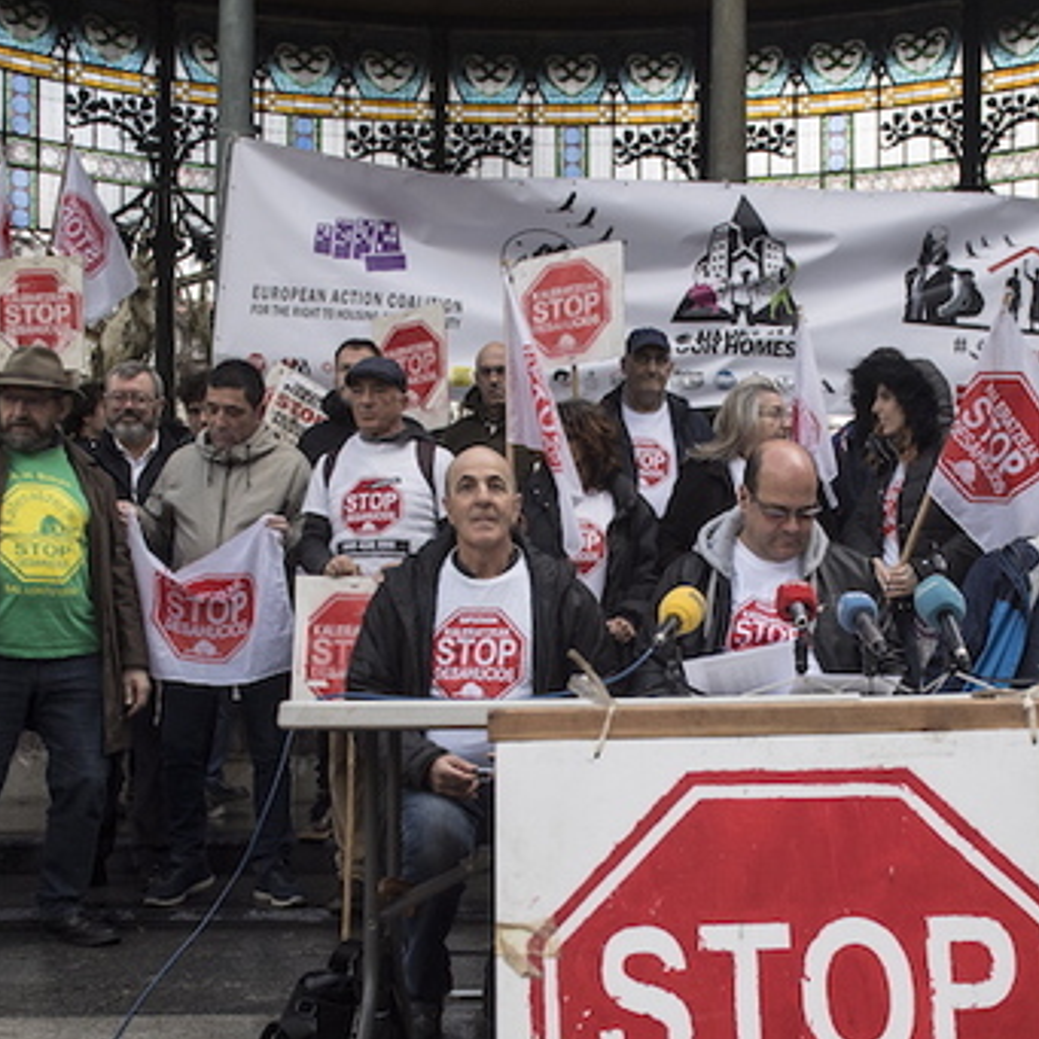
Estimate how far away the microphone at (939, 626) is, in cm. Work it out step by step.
Edges: (941, 574), (947, 669)
Real span across the view: about 19.3 cm
Span in the image = sqrt((947 - 941)^2 + (669 - 574)^2) = 95 px
Focal length: about 1650 px
Depth = focal length * real span / span in the image = 1650 * 19.3 / 95 = 335.2 cm
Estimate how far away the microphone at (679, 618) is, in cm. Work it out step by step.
Edges: (679, 585), (679, 643)
Real span across the view: about 13.0 cm
Span in the image = 643 - 585 = 58 px
Depth = focal length * real span / span in the image = 1650 * 13.0 / 58 = 369.8 cm
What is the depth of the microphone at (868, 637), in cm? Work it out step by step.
Edges: (851, 591), (876, 672)
Real span across the view: about 17.6 cm
Span in the image = sqrt((876 - 851)^2 + (672 - 591)^2) = 85 px
Depth = focal length * real span / span in the image = 1650 * 17.6 / 85 = 341.6 cm
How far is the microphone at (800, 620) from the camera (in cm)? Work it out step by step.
Edges: (801, 580), (801, 673)
Real span across the view: about 19.7 cm
Span in the image = 673 - 580 = 93 px
Depth = focal length * real span / span in the image = 1650 * 19.7 / 93 = 349.5 cm
